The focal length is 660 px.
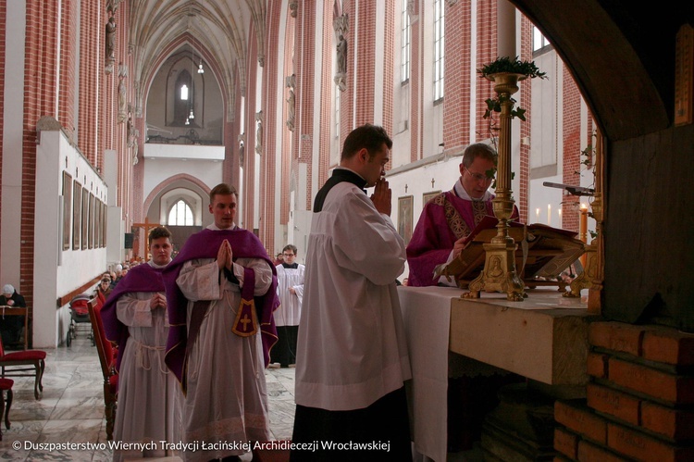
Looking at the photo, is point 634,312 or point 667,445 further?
point 634,312

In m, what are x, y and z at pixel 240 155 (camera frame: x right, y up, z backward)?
(-6.33, 4.49, -39.28)

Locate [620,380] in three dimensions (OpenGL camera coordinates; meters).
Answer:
(0.71, -0.39, -1.73)

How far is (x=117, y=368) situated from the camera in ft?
16.1

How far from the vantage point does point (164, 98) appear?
42438 millimetres

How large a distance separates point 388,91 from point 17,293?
9022 mm

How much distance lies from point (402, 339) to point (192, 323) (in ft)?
6.48

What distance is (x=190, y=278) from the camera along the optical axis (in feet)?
14.4

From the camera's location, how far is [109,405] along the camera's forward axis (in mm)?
5352

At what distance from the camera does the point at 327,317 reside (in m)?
2.91

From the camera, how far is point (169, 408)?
4.77 meters

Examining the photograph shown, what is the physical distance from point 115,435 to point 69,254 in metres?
8.30

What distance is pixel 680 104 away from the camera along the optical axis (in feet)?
5.52

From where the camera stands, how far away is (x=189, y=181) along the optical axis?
42.3 m

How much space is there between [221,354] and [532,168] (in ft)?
41.1

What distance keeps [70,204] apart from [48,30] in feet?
9.70

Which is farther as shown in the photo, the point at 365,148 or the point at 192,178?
the point at 192,178

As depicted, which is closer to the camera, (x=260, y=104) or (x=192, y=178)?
(x=260, y=104)

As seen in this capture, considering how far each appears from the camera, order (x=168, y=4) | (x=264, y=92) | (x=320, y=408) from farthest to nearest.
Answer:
1. (x=168, y=4)
2. (x=264, y=92)
3. (x=320, y=408)

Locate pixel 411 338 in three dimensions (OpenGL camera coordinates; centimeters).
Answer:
(30, -50, -307)

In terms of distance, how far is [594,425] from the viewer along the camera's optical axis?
180cm

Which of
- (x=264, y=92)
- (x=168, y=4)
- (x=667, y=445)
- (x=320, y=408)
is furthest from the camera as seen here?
(x=168, y=4)

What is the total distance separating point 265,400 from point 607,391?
10.6ft
